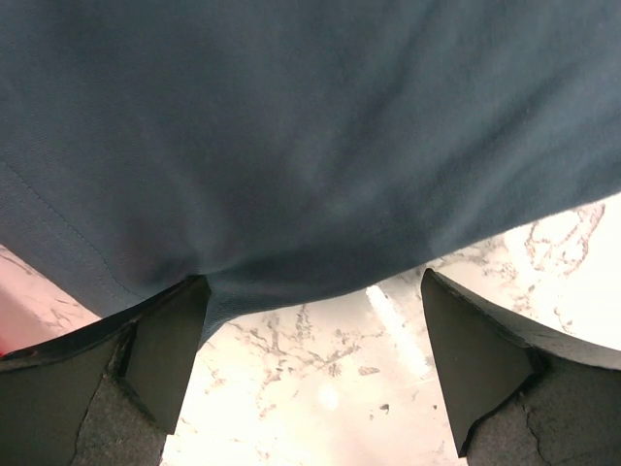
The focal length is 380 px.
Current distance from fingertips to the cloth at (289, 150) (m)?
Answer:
around 0.053 meters
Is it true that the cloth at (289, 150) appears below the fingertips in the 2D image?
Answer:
no
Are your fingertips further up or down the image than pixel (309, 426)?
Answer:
up
